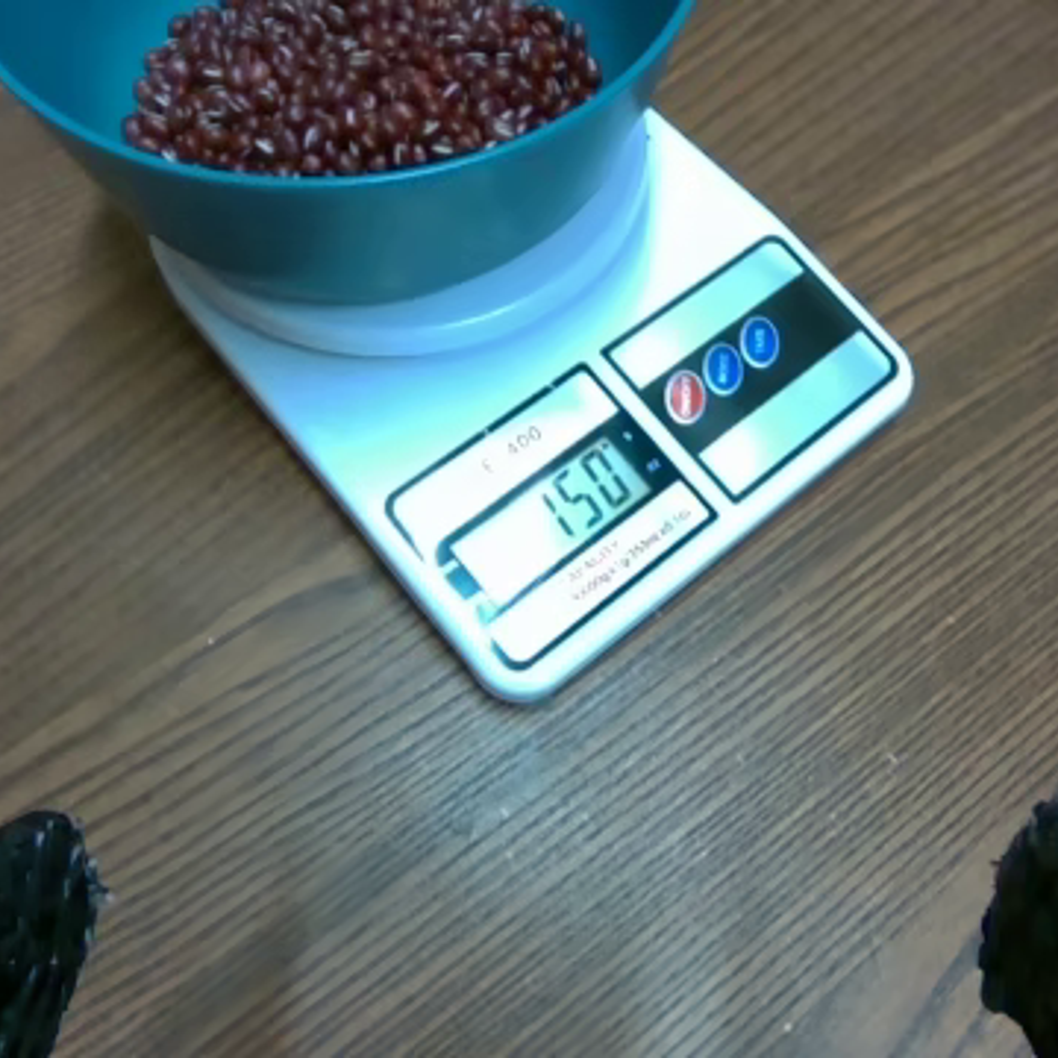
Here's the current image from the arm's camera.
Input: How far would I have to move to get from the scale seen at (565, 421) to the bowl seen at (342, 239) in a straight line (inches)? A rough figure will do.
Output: About 3 inches, straight-line.
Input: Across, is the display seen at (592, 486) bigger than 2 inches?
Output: no
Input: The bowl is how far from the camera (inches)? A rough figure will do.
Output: Looks like 8 inches.
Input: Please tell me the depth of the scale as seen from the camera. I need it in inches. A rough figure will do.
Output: Estimated at 10 inches.
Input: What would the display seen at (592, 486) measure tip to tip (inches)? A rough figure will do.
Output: I'd put the display seen at (592, 486) at 2 inches.
